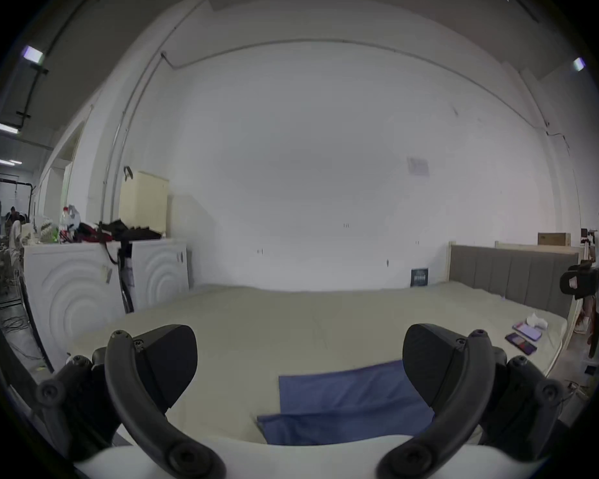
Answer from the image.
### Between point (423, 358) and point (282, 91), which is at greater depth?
Point (282, 91).

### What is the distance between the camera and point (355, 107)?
51.5 inches.

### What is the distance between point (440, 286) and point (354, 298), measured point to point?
29.8 inches.

